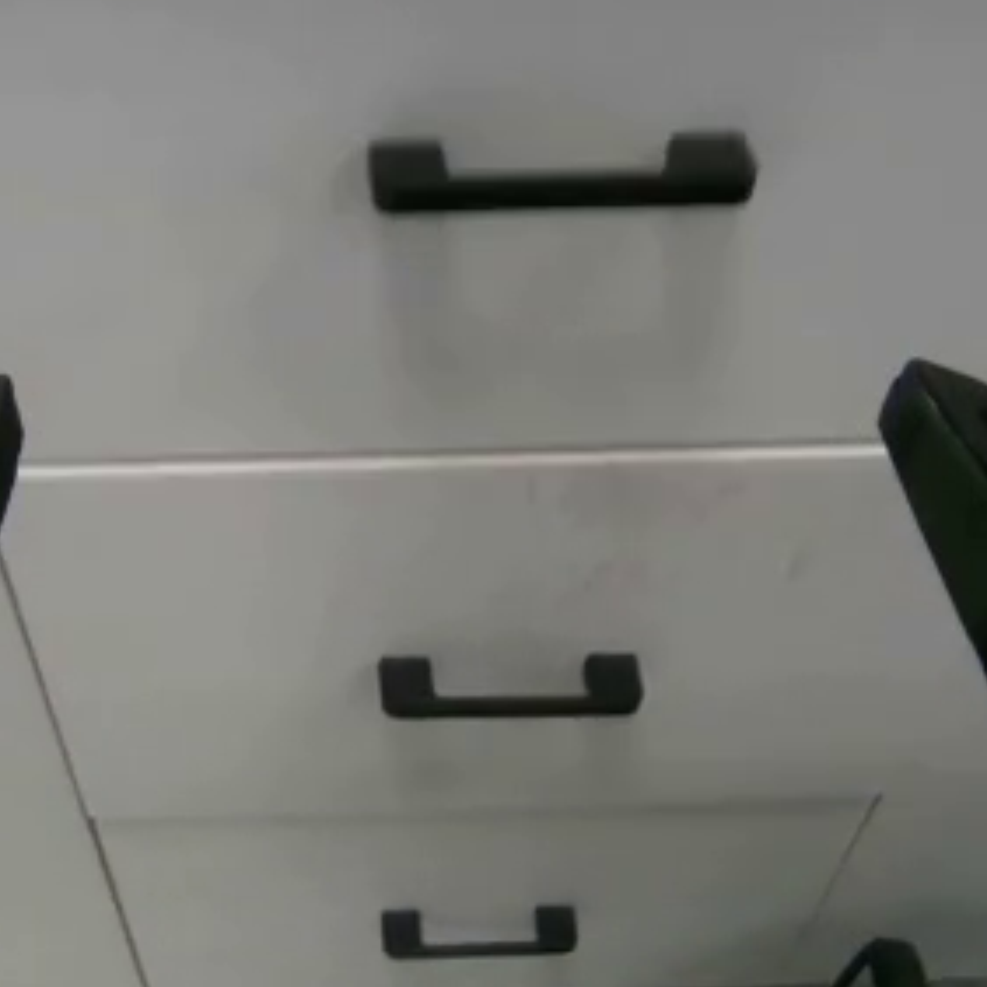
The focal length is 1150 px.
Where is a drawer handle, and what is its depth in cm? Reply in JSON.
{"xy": [705, 176], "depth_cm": 29.7}
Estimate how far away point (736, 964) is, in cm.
64.4
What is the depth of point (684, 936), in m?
0.618
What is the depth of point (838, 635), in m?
0.445
